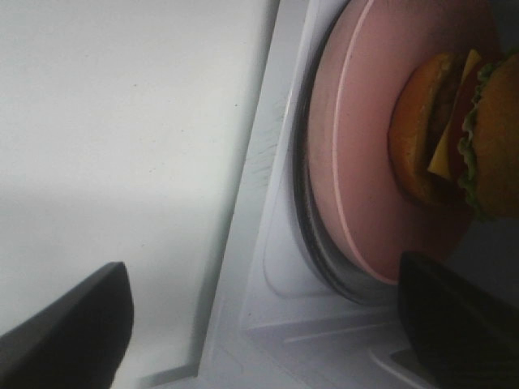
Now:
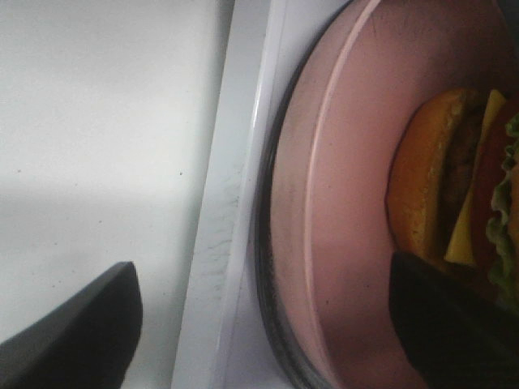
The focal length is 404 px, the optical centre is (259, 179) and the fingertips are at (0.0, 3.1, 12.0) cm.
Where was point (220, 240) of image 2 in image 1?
[268, 145]
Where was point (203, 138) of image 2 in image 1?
[253, 80]
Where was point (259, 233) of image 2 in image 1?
[296, 143]
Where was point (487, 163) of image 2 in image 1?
[463, 100]
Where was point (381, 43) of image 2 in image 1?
[392, 11]
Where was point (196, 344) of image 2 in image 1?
[246, 221]
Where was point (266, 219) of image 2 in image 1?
[305, 127]
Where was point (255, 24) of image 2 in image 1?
out of view
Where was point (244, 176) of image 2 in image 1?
[288, 100]
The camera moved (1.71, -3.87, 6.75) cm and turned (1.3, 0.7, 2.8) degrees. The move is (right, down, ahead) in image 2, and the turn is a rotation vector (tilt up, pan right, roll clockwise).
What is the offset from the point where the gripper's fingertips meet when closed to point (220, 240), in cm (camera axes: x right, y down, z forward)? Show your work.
In image 1: (268, 145)
Lens distortion: small
With the camera's turn undone = (268, 145) rotated by (-1.3, -0.7, -2.8) degrees = (262, 154)
Parallax in y = 154 - 240 = -86 px
Pixels from centre = 154 - 179 = -25 px
Depth = (focal length * move down - pixels from centre * move ahead) / parallax = (404 * (-3.87) - (-25) * 6.75) / (-86) = (-1563.48 - (-168.75)) / (-86) = -1394.73 / (-86) = 16.2 cm
Right of the camera = (x - centre x) * depth / focal length = (220 - 259) * 16.2 / 404 = -1.6 cm
Down from the camera = (y - centre y) * depth / focal length = (240 - 179) * 16.2 / 404 = 2.4 cm
Offset = (right, down, depth) - fingertips = (-1.6, 2.4, 16.2) - (0.0, 3.1, 12.0) = (-1.6, -0.7, 4.2) cm
Is that point where the fingertips would close? no
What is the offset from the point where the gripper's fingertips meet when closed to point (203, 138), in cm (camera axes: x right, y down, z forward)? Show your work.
In image 1: (253, 80)
Lens distortion: small
With the camera's turn undone = (253, 80) rotated by (-1.3, -0.7, -2.8) degrees = (244, 90)
Parallax in y = 90 - 138 = -48 px
Pixels from centre = 90 - 179 = -89 px
Depth = (focal length * move down - pixels from centre * move ahead) / parallax = (404 * (-3.87) - (-89) * 6.75) / (-48) = (-1563.48 - (-600.75)) / (-48) = -962.73 / (-48) = 20.1 cm
Right of the camera = (x - centre x) * depth / focal length = (203 - 259) * 20.1 / 404 = -2.8 cm
Down from the camera = (y - centre y) * depth / focal length = (138 - 179) * 20.1 / 404 = -2.0 cm
Offset = (right, down, depth) - fingertips = (-2.8, -2.0, 20.1) - (0.0, 3.1, 12.0) = (-2.8, -5.1, 8.1) cm
Is that point where the fingertips would close? no
